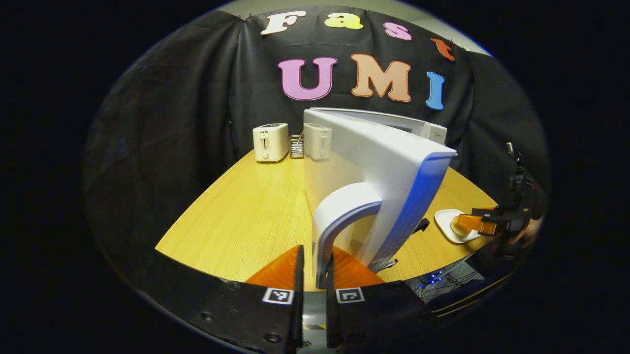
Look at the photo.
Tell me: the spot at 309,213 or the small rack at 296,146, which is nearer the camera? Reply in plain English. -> The nearer one is the spot at 309,213.
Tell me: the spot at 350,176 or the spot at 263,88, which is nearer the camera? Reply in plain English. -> The nearer one is the spot at 350,176.
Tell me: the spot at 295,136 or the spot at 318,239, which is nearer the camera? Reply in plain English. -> The nearer one is the spot at 318,239.
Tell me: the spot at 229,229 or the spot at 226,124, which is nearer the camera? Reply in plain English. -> The nearer one is the spot at 229,229.
